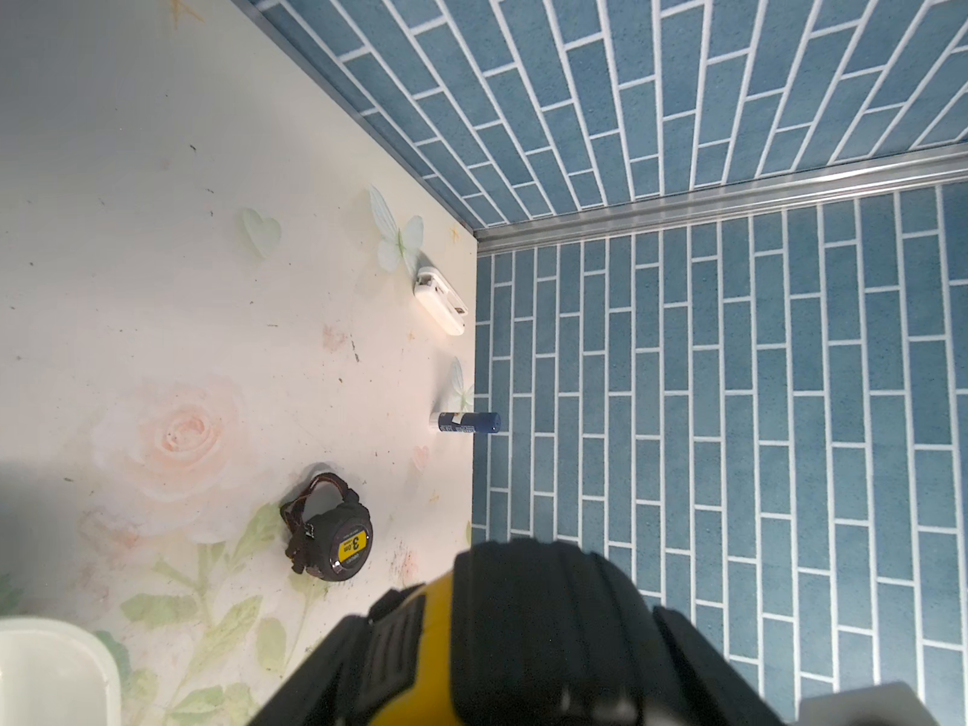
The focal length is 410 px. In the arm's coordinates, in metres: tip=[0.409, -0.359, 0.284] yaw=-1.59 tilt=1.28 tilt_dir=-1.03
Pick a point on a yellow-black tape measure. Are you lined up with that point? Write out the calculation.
Yellow-black tape measure: pixel (438, 629)
Where the gripper would land if lowered vertically: (401, 601)
Gap right in the image ≈ -0.025 m (measured in the arm's xy plane; from this camera angle, the point appears right of the landing spot)
Gap up in the image ≈ 0.009 m (measured in the arm's xy plane; from this camera angle, the point appears below the landing spot)
Image right, in the arm's axes = (cos(yaw), sin(yaw)) = (cos(-1.59), sin(-1.59)) = (-0.019, -1.000)
Image up, in the arm's axes = (-sin(yaw), cos(yaw)) = (1.000, -0.019)
Move = gap right · image right + gap up · image up = -0.025 · (-0.019, -1.000) + 0.009 · (1.000, -0.019) = (0.009, 0.025) m
Goal = tip + move = (0.409, -0.359) + (0.009, 0.025) = (0.418, -0.334) m
Length of the move = √(0.009² + 0.025²) = 0.027 m
Lined up (within 0.02 m)? 0.027 ≥ 0.02, so no
